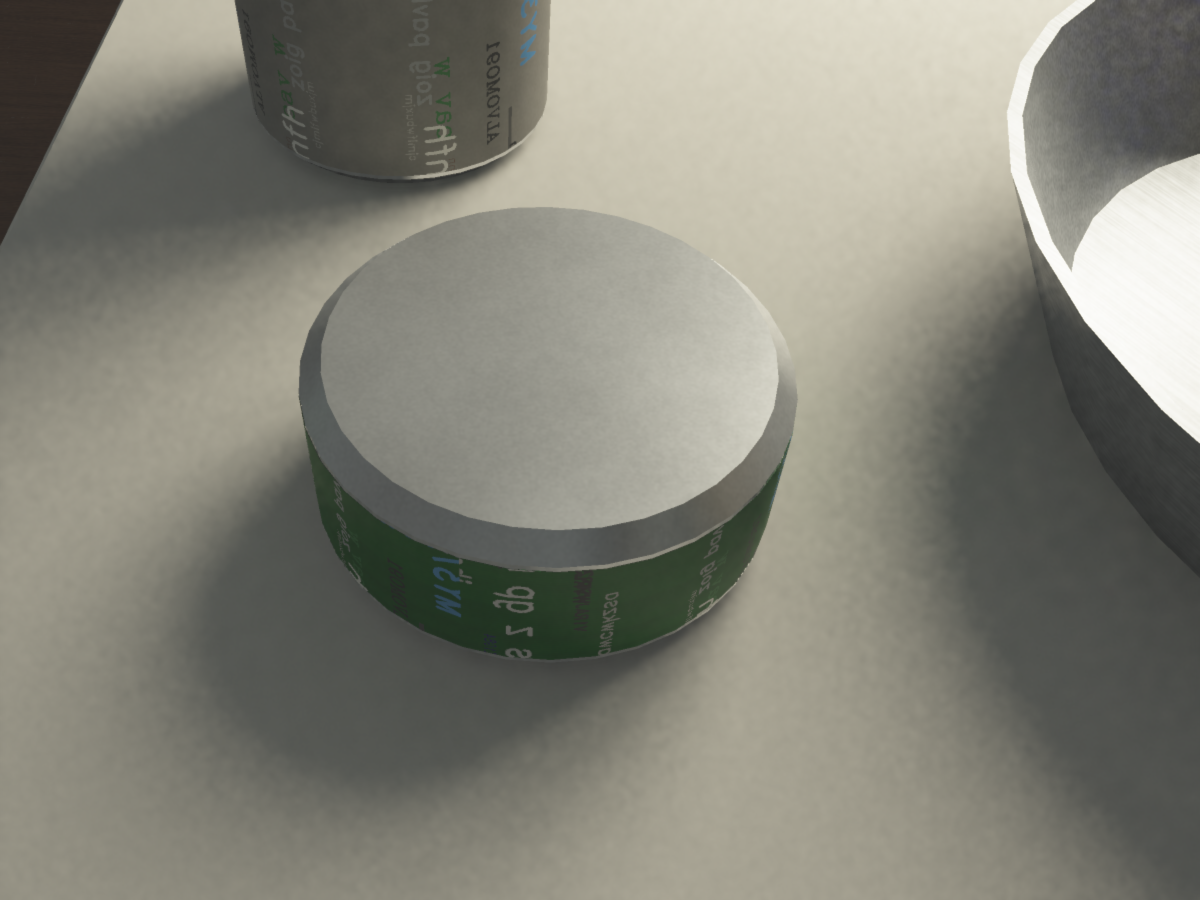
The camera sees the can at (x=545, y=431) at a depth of 0.19 m.
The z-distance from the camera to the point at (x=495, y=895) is 0.17 m.
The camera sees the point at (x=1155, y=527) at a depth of 0.23 m.
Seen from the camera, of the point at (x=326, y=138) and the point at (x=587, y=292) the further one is the point at (x=326, y=138).
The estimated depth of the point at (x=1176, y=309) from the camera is 0.27 m.
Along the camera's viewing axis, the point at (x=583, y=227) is 0.22 m out.
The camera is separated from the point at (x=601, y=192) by 0.29 m.
